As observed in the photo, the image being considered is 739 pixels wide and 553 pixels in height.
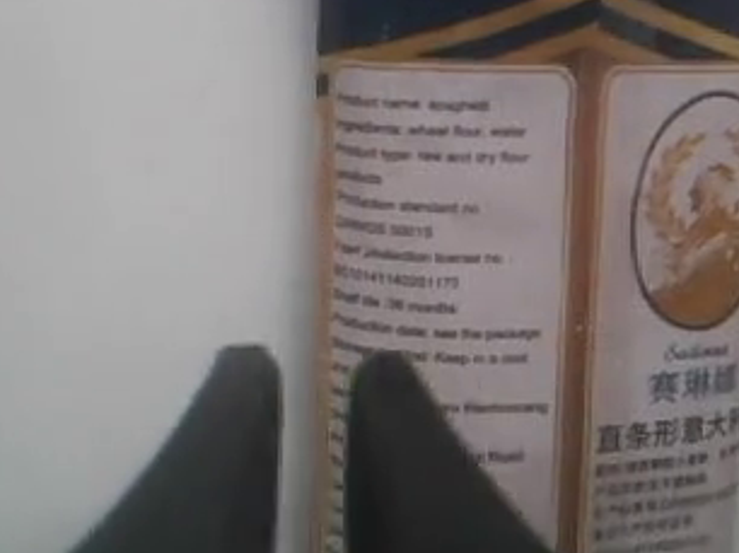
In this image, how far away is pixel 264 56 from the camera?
224mm

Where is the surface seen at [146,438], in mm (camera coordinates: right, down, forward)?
(-43, 31, 234)

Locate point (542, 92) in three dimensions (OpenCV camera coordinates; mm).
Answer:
(29, -31, 201)

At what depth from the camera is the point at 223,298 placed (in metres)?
0.23

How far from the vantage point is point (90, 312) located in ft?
0.74

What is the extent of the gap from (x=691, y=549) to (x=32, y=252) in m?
0.13

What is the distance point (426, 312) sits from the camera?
212 mm

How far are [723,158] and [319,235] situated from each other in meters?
0.07

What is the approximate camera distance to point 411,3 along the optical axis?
0.648 feet

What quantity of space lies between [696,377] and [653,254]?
0.03 metres

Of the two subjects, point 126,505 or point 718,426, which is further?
point 718,426

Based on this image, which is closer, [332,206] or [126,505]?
[126,505]

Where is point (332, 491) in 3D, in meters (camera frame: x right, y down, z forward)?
(-0.007, 0.040, 0.229)

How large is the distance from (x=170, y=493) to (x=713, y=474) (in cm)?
15.8

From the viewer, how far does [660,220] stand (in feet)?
0.69

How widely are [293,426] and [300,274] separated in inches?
1.19

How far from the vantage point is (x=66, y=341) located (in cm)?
22.7

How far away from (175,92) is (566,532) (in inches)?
4.21

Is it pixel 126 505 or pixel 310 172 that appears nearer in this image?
pixel 126 505

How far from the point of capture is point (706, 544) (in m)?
0.23

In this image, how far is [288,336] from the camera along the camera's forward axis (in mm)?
236
